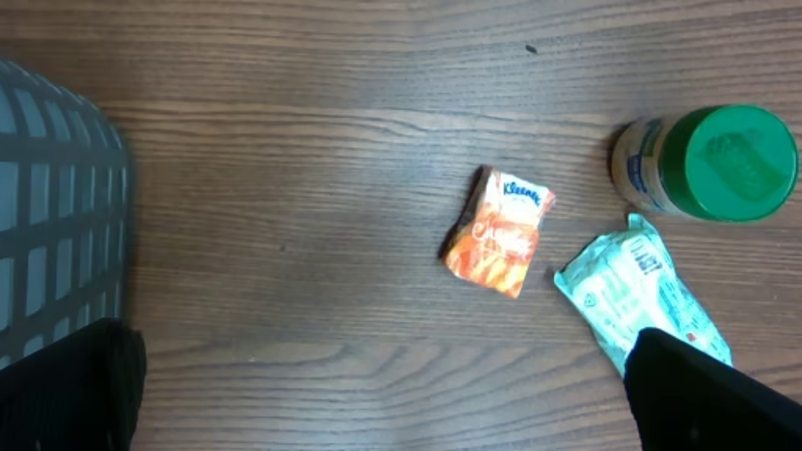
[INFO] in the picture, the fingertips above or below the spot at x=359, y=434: above
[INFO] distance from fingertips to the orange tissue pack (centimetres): 24.1
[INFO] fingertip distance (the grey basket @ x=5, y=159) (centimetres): 17.5
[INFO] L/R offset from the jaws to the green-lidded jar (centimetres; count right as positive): +17.7
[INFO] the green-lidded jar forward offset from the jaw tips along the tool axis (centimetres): 18.0
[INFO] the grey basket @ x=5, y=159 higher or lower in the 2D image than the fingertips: higher
